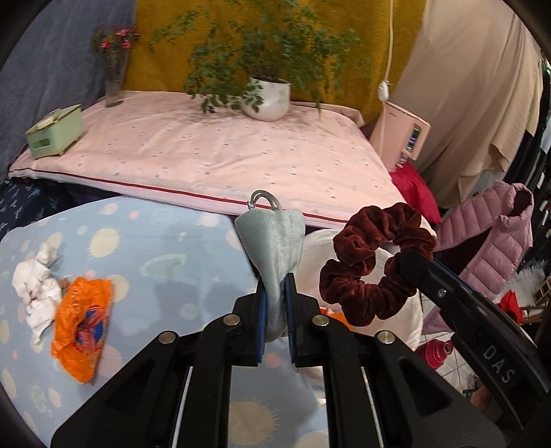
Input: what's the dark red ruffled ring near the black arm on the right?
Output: it looks like a fabric scrunchie.
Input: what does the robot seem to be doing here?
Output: handling small items at a table, maybe tidying up
Input: The spot at column 354, row 113 — depth, in centimetres? A rough figure will do.
Output: The spot at column 354, row 113 sits about 78 cm away.
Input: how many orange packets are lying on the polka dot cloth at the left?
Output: just one
Input: How far is the spot at column 205, row 317 from where the picture was taken, in centimetres? A rough figure will do.
Output: I'd estimate 23 cm.
Input: Is it the case that the spot at column 273, row 241 lies farther from the camera than the spot at column 256, row 151? Answer yes or no.
Output: No
